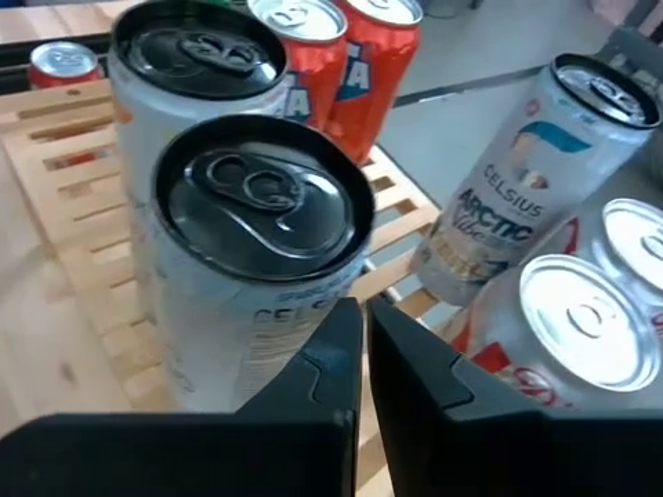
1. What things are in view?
Drink cans, a slatted wooden rack, dark gripper fingers
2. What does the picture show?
A dark gripper is in front of several drink cans, some of them on a slatted light-wood surface.
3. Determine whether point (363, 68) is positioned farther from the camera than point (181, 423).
yes
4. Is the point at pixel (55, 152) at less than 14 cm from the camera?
no
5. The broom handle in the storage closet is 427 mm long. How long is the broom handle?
427 mm
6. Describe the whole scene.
Several white, red and silver drink cans stand around a slatted light-wood surface, seen from above at an angle. Two white cans with black tops are on the left, and another white can labelled Celsius Arctic is on the right. Dark gripper fingers reach in from the bottom of the view.
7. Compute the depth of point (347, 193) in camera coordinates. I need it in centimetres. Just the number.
12.0
